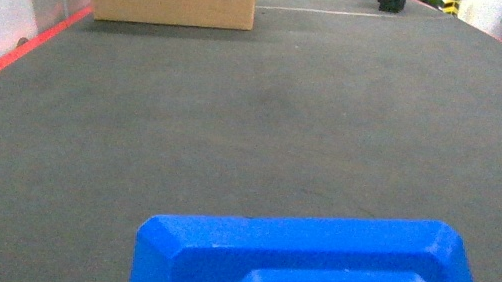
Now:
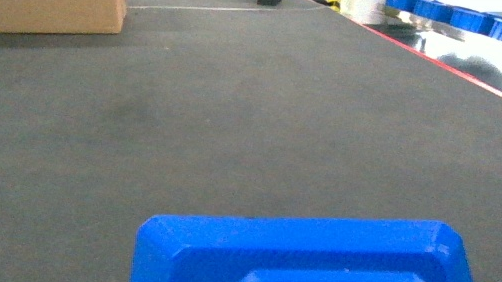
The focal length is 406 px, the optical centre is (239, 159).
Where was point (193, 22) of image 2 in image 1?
[318, 24]
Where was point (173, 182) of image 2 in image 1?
[319, 163]
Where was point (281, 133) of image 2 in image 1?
[417, 133]
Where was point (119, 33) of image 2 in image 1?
[251, 30]
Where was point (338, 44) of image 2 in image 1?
[469, 54]
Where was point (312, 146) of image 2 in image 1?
[449, 148]
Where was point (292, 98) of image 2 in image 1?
[424, 102]
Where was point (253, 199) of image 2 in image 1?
[396, 187]
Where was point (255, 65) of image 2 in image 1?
[384, 68]
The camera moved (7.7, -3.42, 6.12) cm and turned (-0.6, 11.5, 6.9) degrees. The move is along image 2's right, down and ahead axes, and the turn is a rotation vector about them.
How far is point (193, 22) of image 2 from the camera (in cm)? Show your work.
Match in image 1: (318, 24)
Lens distortion: small
Corrected for the turn = (318, 24) rotated by (0.6, -11.5, -6.9) degrees = (219, 18)
Shift in x = 219 - 193 = 26 px
Pixels from centre = 219 - 239 = -20 px
Depth = (focal length × move right - pixels from centre × move ahead) / shift = (406 × 7.7 - (-20) × 6.12) / 26 = (3126.2 - (-122.4)) / 26 = 3248.6 / 26 = 124.9 cm
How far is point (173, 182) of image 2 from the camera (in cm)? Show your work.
Match in image 1: (319, 163)
Lens distortion: small
Corrected for the turn = (319, 163) rotated by (0.6, -11.5, -6.9) degrees = (236, 154)
Shift in x = 236 - 173 = 63 px
Pixels from centre = 236 - 239 = -3 px
Depth = (focal length × move right - pixels from centre × move ahead) / shift = (406 × 7.7 - (-3) × 6.12) / 63 = (3126.2 - (-18.36)) / 63 = 3144.56 / 63 = 49.9 cm
